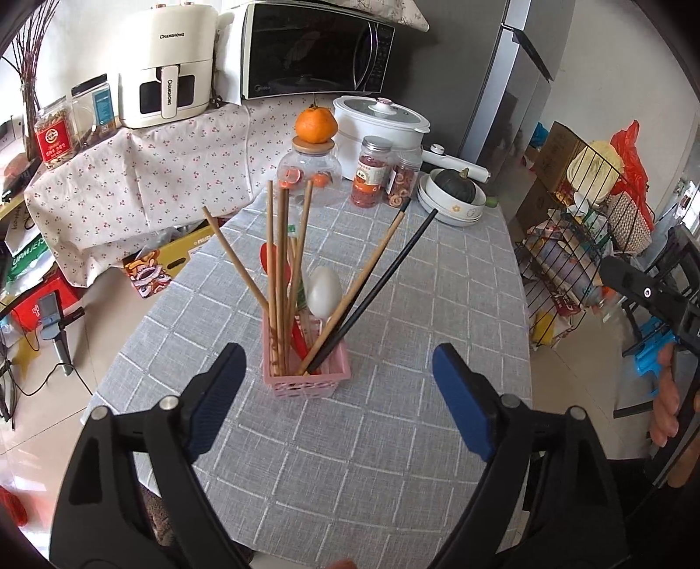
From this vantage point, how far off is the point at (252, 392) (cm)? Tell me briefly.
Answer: From where the picture was taken, the point at (252, 392) is about 29.0 centimeters away.
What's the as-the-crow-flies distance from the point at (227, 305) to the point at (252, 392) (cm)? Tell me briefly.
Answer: The estimated distance from the point at (252, 392) to the point at (227, 305) is 13.2 centimeters.
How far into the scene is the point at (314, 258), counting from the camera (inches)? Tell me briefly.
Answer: Seen from the camera, the point at (314, 258) lies at a depth of 17.5 inches.
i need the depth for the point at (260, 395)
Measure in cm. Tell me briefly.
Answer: The depth of the point at (260, 395) is 29.0 centimeters.
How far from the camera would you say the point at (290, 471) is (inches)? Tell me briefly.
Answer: The estimated depth of the point at (290, 471) from the camera is 9.3 inches.
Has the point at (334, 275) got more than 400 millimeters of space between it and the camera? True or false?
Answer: False
